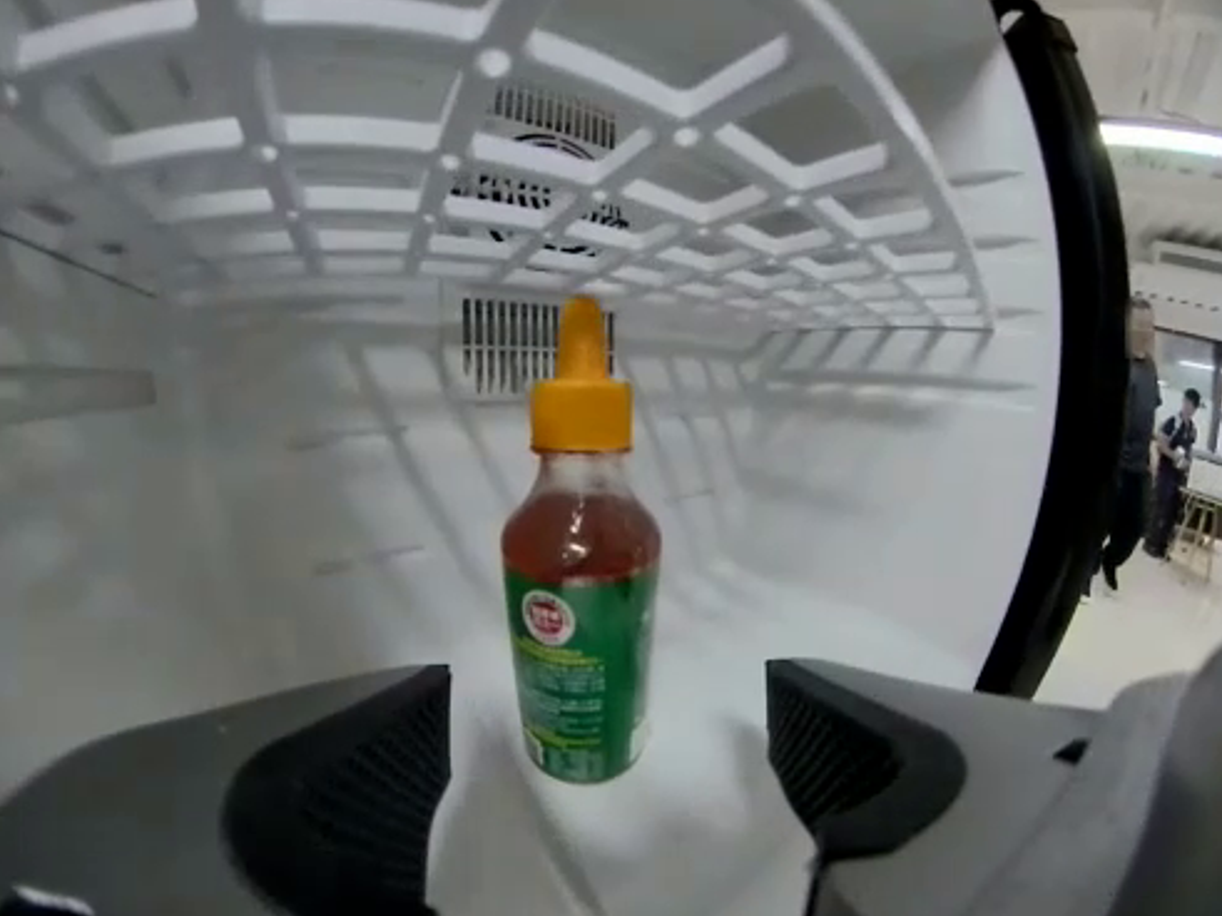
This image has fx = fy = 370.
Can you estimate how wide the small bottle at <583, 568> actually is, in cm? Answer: I'd estimate 4.7 centimeters.
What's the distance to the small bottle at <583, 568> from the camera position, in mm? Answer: Its depth is about 99 millimeters.
